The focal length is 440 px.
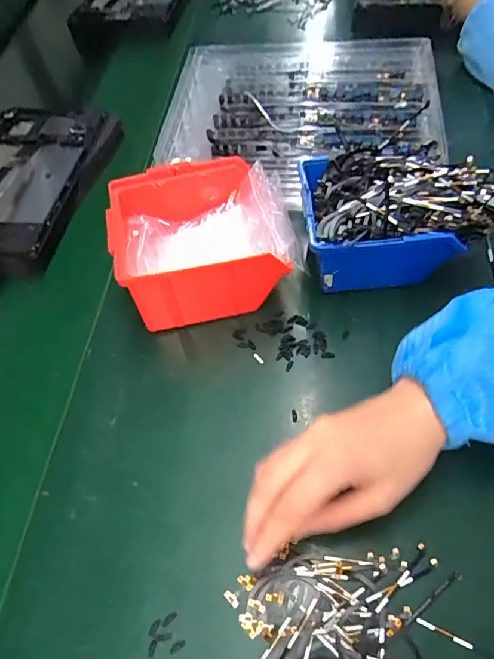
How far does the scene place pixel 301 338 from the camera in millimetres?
369

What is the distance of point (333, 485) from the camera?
0.728 feet

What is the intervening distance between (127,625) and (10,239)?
1.223 feet

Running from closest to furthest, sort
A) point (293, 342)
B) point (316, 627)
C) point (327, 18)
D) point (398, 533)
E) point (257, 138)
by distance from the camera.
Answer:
point (316, 627) < point (398, 533) < point (293, 342) < point (257, 138) < point (327, 18)

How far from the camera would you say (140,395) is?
35.2cm

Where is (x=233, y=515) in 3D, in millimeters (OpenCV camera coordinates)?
(-9, 130, 276)

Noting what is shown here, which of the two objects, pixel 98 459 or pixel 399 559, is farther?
pixel 98 459

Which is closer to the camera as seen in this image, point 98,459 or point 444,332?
point 444,332

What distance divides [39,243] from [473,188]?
0.384 meters

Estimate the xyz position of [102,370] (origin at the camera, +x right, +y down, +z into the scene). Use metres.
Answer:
(-0.119, 0.042, 0.368)

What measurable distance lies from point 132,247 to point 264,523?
0.831ft

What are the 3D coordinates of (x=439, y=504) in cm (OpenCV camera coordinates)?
(12.8, 11.9, 26.3)

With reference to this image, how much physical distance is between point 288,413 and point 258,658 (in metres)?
0.168

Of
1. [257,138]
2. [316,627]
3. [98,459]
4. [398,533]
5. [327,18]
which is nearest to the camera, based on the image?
[316,627]

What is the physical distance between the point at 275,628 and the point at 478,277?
327mm

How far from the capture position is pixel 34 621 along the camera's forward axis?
9.58 inches

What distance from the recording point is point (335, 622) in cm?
22.3

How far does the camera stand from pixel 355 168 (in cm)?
41.0

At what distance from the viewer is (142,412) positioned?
1.112 feet

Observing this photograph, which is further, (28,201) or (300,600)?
(28,201)

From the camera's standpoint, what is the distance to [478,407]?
0.246 m

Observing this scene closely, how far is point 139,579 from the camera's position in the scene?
0.255 metres

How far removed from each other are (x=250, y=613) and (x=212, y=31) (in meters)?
0.764
